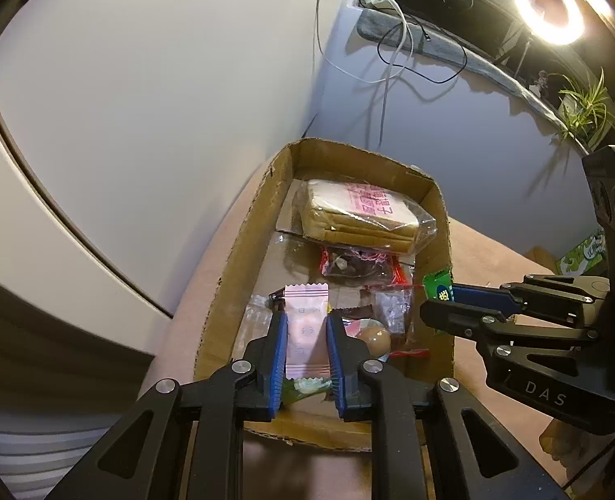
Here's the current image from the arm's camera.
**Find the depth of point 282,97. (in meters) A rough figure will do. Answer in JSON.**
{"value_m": 0.31}

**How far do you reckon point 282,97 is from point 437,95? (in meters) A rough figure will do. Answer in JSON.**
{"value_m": 0.41}

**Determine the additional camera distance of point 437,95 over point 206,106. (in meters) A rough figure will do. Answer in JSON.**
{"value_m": 0.31}

